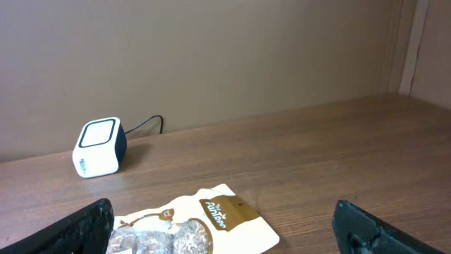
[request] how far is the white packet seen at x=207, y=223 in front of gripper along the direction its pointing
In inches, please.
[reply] 5.6
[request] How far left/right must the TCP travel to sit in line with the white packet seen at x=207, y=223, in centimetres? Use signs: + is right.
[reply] -2.1
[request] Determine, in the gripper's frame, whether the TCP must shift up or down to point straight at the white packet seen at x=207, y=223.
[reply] down
